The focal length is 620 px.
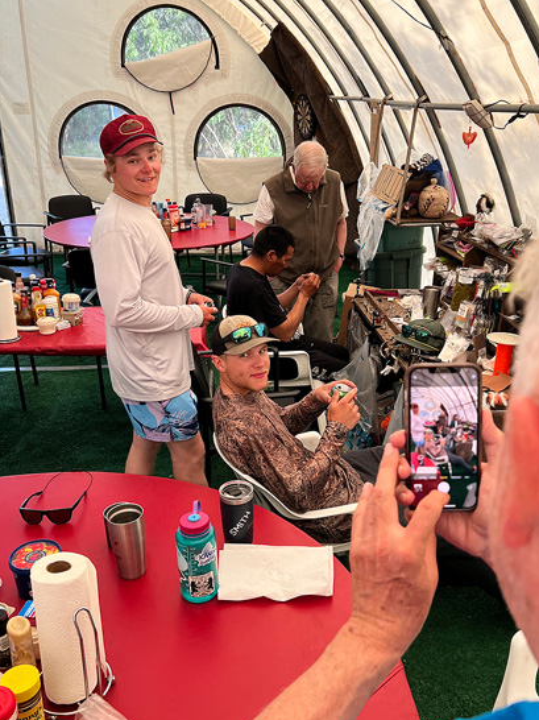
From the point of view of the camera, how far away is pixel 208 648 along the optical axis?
1599 millimetres

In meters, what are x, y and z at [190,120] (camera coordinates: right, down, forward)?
(-1.35, -4.10, 10.73)

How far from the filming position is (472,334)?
375cm

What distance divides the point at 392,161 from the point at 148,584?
6.91 metres

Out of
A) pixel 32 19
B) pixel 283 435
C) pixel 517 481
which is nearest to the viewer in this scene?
pixel 517 481

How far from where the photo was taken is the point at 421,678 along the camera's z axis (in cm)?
265

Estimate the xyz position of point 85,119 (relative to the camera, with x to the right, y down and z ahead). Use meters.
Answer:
(-3.14, -4.09, 10.68)

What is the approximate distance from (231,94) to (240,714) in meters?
10.6

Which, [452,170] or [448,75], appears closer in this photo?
[448,75]

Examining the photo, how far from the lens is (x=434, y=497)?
1.03 metres

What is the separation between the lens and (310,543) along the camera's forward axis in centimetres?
199

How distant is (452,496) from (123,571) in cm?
104

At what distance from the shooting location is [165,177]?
1090 cm

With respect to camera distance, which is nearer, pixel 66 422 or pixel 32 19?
pixel 66 422

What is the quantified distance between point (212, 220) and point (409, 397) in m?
7.42

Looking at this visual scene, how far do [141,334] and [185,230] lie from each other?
5118 millimetres

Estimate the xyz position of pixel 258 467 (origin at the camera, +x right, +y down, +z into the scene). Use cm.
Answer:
(-4, 44, 256)

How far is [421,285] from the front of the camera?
7.05m

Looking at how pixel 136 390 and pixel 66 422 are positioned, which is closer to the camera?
pixel 136 390

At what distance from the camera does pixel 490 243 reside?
13.7ft

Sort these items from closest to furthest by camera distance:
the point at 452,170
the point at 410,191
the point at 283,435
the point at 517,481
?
the point at 517,481
the point at 283,435
the point at 410,191
the point at 452,170

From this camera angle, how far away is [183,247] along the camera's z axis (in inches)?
270

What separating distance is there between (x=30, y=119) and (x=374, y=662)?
11.2 metres
